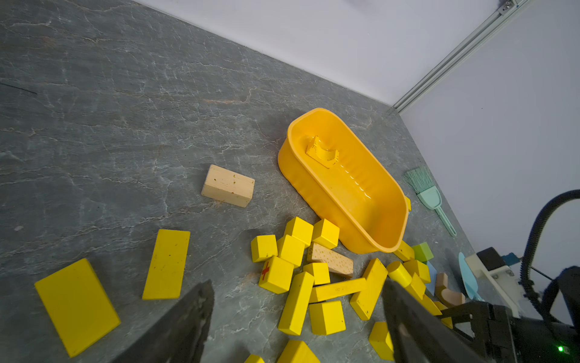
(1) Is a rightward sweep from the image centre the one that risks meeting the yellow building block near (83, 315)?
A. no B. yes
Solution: A
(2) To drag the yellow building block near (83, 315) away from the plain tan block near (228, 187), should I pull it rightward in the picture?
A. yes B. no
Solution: B
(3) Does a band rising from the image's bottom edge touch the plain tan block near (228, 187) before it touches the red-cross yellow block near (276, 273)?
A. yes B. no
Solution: B
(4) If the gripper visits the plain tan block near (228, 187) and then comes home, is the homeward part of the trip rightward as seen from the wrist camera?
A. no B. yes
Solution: B
